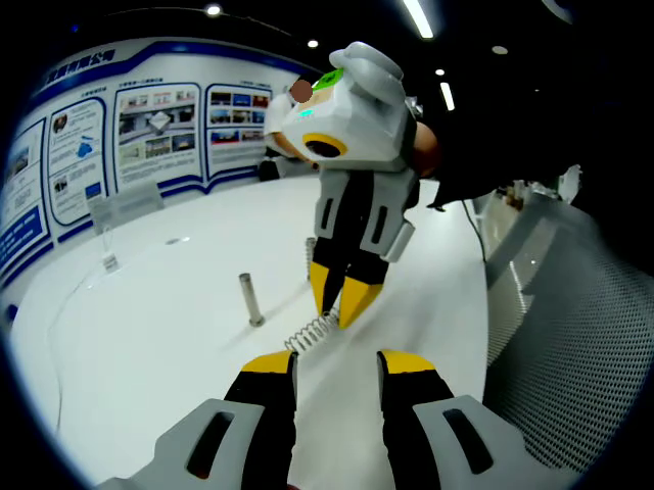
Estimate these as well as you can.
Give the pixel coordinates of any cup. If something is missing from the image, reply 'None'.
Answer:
None
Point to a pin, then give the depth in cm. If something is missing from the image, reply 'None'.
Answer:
(x=246, y=299), 19.1 cm
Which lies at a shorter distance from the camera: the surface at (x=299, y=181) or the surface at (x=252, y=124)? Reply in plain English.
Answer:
Going with the surface at (x=299, y=181).
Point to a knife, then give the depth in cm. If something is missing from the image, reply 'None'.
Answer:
None
